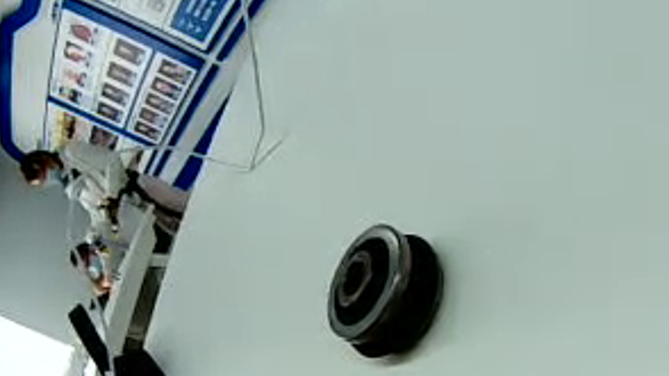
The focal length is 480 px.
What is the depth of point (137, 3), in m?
2.282
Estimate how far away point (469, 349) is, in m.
0.133
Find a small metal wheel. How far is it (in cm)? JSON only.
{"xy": [385, 292], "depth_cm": 14.5}
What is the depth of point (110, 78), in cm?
279.6
